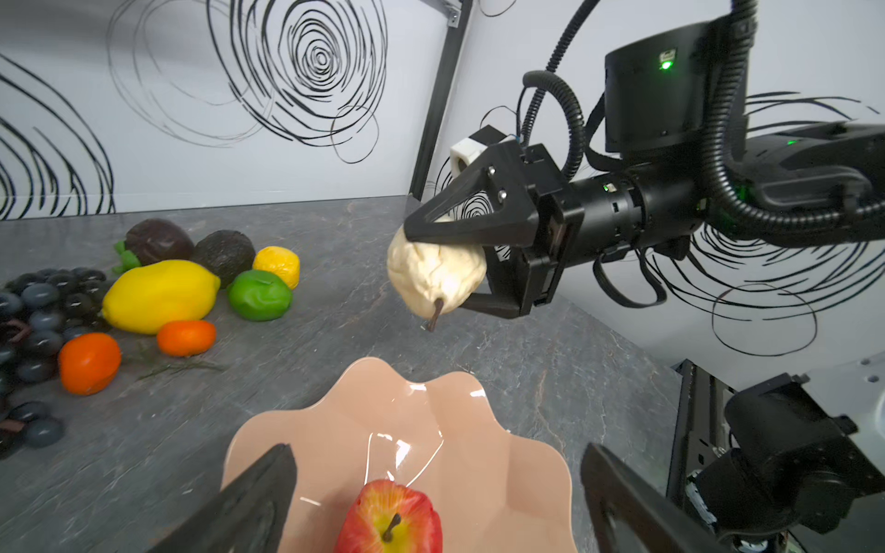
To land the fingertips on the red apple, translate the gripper 3 cm to the left, 11 cm down and 4 cm forward.
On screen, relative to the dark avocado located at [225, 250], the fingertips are lower.
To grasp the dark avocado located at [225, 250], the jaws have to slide left.
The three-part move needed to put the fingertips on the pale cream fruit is 0 cm to the left, 1 cm up and 10 cm forward.
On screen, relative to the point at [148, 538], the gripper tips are higher.
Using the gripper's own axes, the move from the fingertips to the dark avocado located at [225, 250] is 24 cm to the left, 4 cm down and 28 cm forward.
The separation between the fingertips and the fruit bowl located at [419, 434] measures 20 cm.
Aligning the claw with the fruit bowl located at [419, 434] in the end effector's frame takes 2 cm to the left and 15 cm down.
